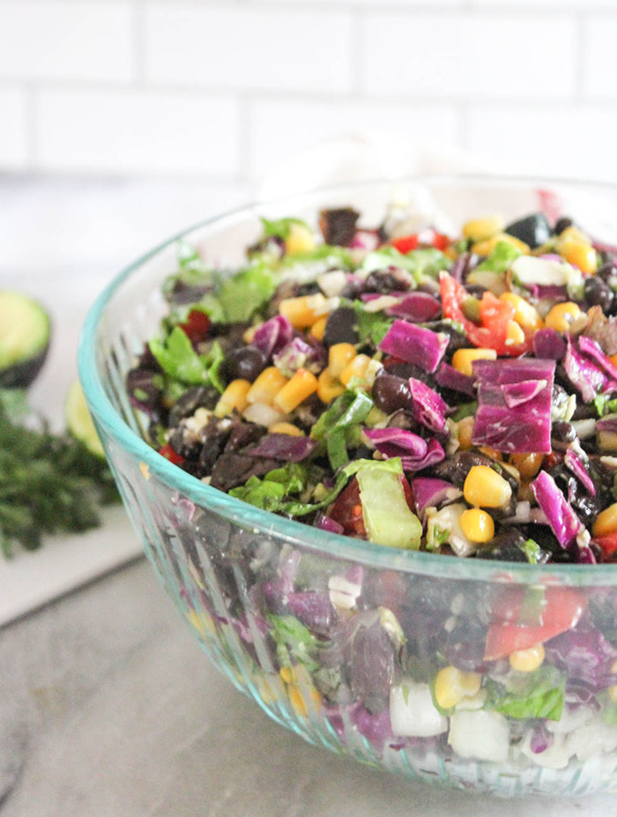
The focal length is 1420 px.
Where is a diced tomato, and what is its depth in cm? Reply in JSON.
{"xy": [534, 634], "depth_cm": 30.9}
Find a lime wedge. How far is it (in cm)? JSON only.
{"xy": [82, 420], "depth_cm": 48.8}
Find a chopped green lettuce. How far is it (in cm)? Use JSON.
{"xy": [529, 694], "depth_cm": 31.8}
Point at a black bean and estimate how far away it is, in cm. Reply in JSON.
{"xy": [531, 230], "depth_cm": 43.7}
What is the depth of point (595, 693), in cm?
31.9
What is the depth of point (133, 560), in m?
0.464
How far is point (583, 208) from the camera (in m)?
0.488
